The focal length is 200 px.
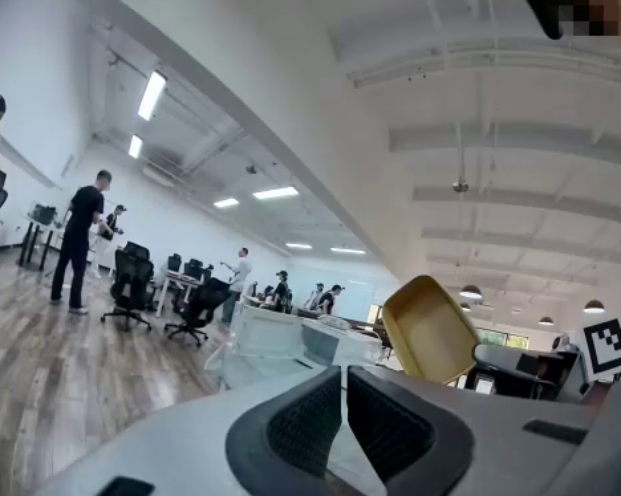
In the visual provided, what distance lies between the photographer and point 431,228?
4.54 m

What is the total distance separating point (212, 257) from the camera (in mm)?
6262

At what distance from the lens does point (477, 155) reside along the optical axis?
220.5 cm

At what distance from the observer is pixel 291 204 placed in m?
5.75

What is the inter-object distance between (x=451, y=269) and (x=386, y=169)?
4325 mm

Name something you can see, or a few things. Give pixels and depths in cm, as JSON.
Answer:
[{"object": "tan tray", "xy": [427, 326], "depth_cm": 26.8}]

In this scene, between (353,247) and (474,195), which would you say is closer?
(474,195)

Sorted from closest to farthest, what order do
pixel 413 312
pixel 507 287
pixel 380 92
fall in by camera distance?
pixel 413 312, pixel 380 92, pixel 507 287

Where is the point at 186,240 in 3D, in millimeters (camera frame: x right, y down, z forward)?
(-3732, -267, 5722)

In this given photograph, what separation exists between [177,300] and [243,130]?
2.90 meters

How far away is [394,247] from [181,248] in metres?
5.80

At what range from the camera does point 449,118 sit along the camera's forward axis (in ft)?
6.52

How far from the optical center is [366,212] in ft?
8.30

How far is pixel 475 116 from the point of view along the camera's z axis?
1745mm

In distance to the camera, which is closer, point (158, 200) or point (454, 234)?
point (454, 234)

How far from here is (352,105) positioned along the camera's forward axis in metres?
1.98

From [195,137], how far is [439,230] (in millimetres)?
5989

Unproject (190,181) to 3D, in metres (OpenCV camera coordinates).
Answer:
(-3.522, -1.979, 5.497)
